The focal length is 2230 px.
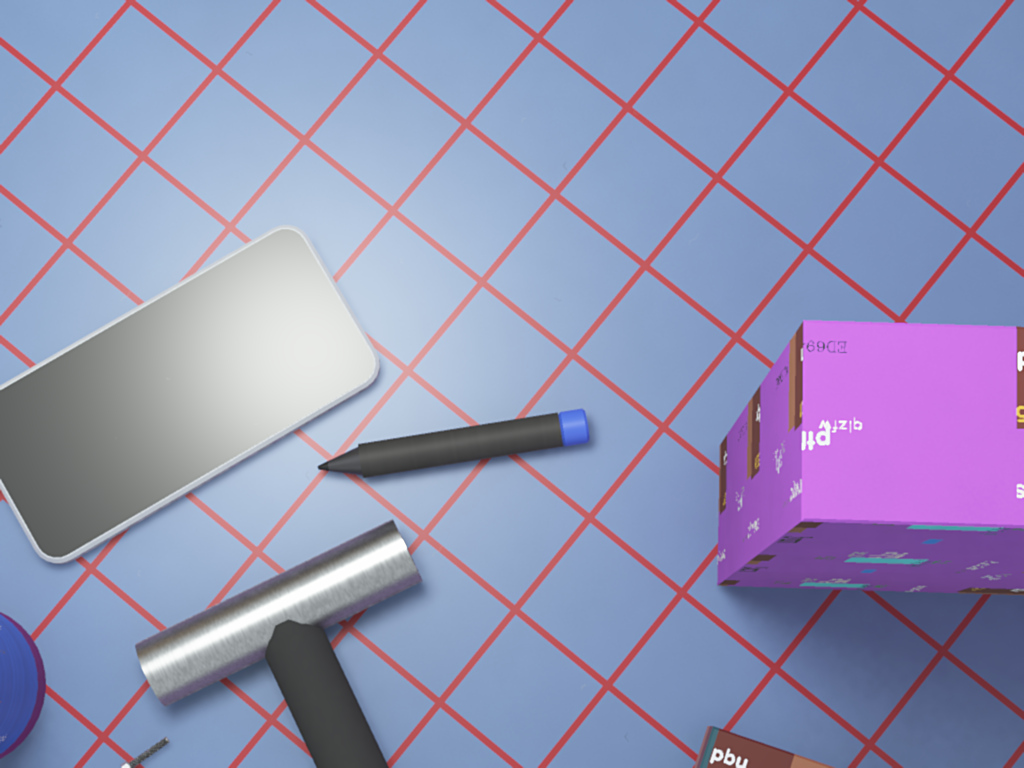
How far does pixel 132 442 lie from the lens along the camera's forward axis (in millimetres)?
879

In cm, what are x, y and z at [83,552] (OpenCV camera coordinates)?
(-16.8, 6.6, 87.5)

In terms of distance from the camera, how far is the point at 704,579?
877 millimetres

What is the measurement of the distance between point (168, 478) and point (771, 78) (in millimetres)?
292

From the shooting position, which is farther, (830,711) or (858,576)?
(830,711)

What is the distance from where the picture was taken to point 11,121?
2.979ft

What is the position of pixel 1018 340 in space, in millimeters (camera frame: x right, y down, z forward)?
(139, -12, 613)

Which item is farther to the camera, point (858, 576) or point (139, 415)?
point (139, 415)

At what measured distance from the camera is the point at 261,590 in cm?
85.6

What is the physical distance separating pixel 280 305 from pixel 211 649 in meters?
0.140

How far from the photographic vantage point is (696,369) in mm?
890

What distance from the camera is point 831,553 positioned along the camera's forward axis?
0.708 meters

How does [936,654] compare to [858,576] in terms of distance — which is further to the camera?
[936,654]

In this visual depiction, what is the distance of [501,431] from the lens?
0.873 metres

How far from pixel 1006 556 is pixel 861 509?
0.111m

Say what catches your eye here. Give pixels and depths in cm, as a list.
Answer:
- hammer (292, 641): 85.0 cm
- bolt (146, 754): 86.5 cm

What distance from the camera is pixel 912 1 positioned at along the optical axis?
91.3cm

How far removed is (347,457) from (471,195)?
0.390ft
